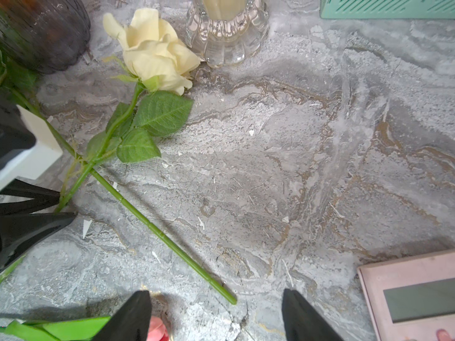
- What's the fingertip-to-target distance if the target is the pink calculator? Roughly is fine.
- ~7 inches
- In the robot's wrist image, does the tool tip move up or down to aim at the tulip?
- down
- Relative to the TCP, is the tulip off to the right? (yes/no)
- no
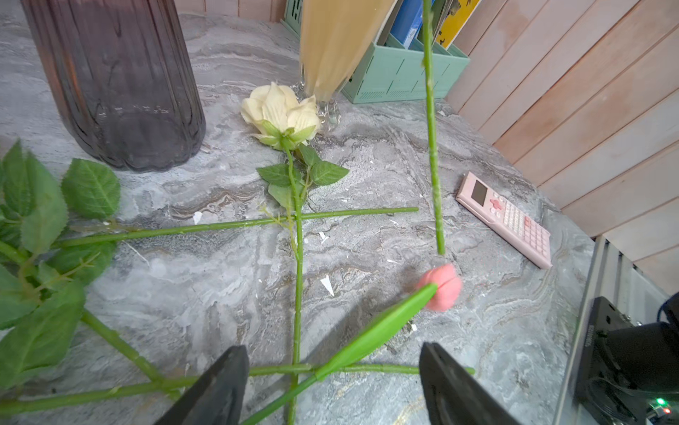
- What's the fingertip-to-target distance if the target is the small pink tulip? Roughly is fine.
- ~6 inches
